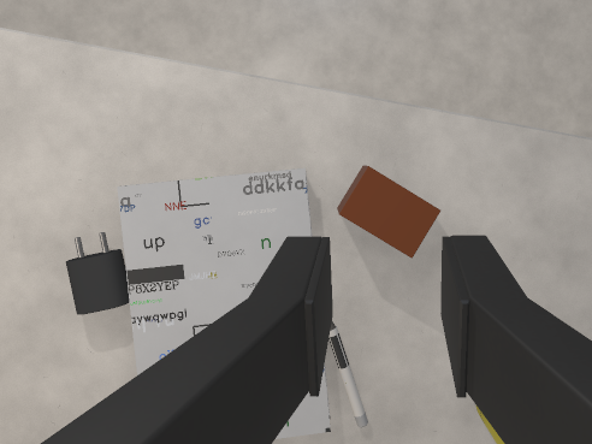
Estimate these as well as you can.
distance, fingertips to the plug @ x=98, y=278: 35.8 cm.
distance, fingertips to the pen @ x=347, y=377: 35.1 cm.
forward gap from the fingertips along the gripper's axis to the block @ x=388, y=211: 26.2 cm.
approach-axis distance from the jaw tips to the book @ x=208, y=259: 26.8 cm.
